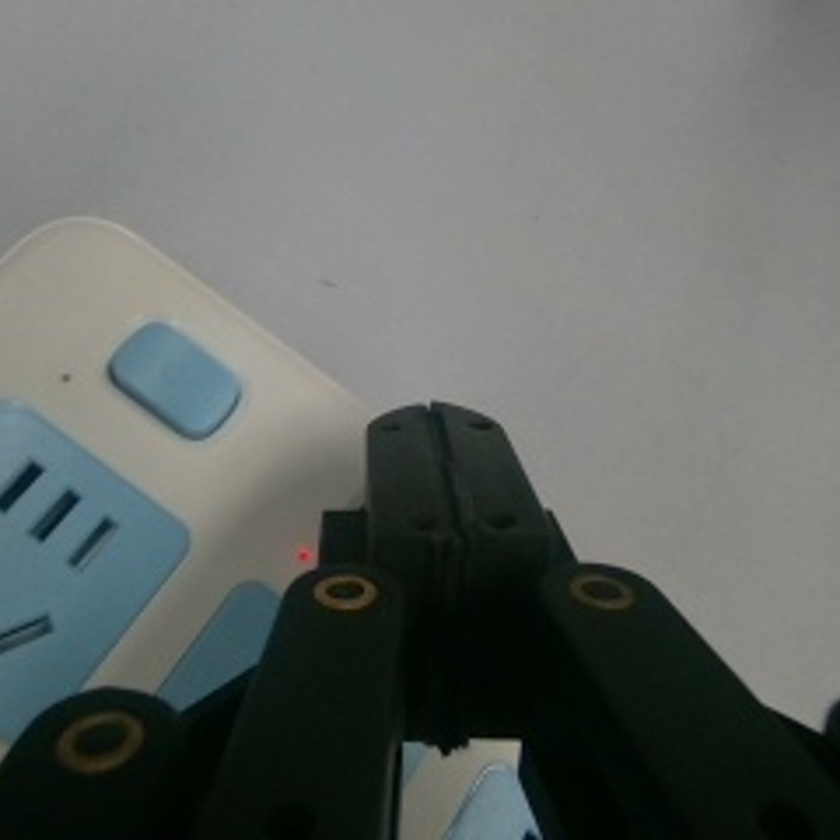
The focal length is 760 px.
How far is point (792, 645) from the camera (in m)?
0.153
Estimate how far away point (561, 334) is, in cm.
16.4
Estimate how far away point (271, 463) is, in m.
0.112
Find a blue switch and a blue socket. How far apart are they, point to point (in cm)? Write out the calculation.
Blue switch: at (176, 379), depth ≈ 11.2 cm
Blue socket: at (1, 568), depth ≈ 10.0 cm
Gap in the image plane ≈ 3.3 cm
Depth gap = 11.2 - 10.0 = 1.2 cm
Total distance = √(gap in the image plane² + depth gap²) = √(3.3² + 1.2²) = 3.5 cm
